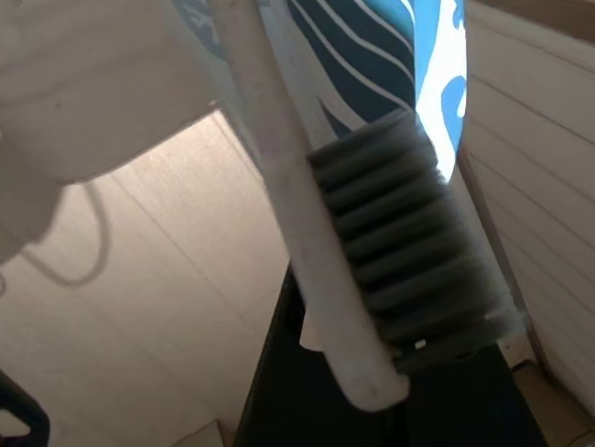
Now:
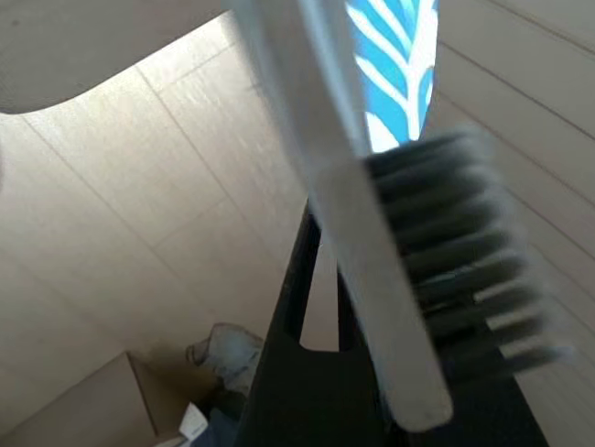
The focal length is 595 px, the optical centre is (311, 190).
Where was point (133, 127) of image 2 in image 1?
[223, 197]
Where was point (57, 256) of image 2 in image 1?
[151, 320]
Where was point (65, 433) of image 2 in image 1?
out of view
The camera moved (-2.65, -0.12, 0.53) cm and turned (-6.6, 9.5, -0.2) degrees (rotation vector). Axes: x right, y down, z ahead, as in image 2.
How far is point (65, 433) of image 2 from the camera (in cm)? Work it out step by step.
In image 1: out of view, so can't triangulate
Depth ≈ 122.0 cm
